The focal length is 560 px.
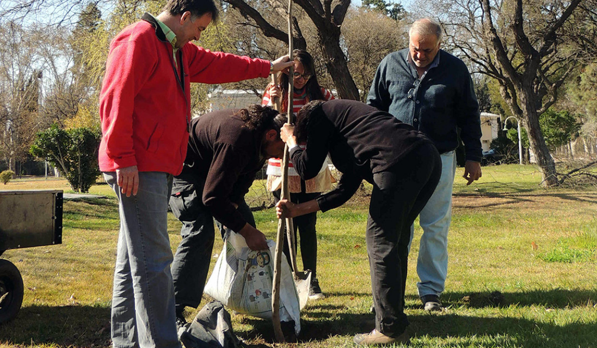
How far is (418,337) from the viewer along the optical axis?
3558 millimetres

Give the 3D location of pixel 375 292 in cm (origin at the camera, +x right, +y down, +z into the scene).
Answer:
(46, 71, 332)

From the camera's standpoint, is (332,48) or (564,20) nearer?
(332,48)

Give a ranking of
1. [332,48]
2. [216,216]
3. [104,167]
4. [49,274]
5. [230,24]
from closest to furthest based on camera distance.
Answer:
[104,167], [216,216], [49,274], [332,48], [230,24]

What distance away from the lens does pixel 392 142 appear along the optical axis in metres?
3.21

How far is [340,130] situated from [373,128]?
0.20m

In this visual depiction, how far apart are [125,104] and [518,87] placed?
15.5m

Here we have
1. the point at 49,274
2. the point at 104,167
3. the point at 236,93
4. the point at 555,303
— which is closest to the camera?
the point at 104,167

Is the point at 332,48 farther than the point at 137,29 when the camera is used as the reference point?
Yes

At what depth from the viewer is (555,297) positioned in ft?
14.3

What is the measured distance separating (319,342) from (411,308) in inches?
41.3

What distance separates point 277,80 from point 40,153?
48.7 feet

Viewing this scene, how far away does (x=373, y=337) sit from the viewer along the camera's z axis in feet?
11.0

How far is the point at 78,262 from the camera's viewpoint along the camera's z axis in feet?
21.9

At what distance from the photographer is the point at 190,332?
334 cm

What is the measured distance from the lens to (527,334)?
3.47 meters

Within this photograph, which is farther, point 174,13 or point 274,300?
point 274,300

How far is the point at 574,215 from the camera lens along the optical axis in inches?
383

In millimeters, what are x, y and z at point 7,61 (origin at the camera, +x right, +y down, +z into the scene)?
(-19831, -7696, 38752)

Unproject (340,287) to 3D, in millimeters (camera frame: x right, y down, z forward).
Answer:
(384, 1044, 5131)

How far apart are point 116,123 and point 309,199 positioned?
2258 mm

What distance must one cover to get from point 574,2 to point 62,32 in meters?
12.6

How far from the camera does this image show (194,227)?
147 inches
